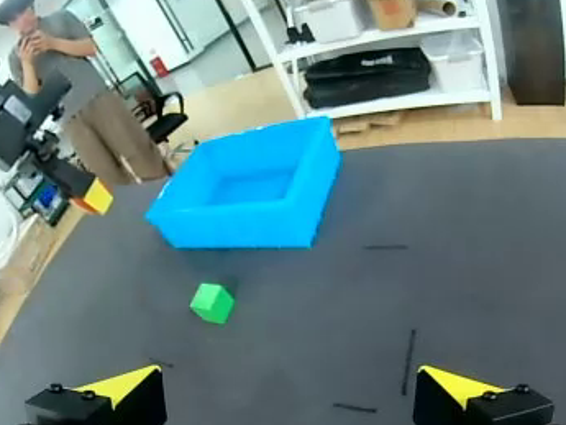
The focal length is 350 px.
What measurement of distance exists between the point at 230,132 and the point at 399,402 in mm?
2488

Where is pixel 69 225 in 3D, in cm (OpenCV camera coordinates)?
(-200.3, 6.8, 282.8)

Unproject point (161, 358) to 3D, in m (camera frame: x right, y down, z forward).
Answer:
(-0.140, 0.162, 0.353)

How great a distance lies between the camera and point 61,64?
111.9cm

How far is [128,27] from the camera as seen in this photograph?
3.616 m

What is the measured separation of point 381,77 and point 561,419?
180.3 centimetres

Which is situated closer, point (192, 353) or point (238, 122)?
point (192, 353)

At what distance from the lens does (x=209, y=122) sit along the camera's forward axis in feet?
9.581

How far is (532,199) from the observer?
11.76 inches

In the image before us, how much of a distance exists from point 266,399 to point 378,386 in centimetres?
9.8

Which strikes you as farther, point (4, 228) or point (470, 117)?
point (4, 228)

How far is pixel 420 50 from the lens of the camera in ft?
5.569

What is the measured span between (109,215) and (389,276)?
24.79 inches

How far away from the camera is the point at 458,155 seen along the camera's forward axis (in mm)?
395

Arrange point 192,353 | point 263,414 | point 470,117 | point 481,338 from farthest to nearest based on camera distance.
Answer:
point 470,117 > point 192,353 > point 263,414 > point 481,338

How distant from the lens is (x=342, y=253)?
0.358 meters

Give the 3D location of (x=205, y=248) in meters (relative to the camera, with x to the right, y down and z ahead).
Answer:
(-0.105, 0.048, 0.463)

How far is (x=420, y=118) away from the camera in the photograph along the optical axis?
1.760 m

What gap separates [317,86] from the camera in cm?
187.2

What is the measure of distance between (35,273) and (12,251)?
0.300 metres

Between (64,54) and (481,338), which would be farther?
(64,54)

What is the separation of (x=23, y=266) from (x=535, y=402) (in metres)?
3.394

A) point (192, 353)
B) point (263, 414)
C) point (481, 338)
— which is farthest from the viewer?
point (192, 353)
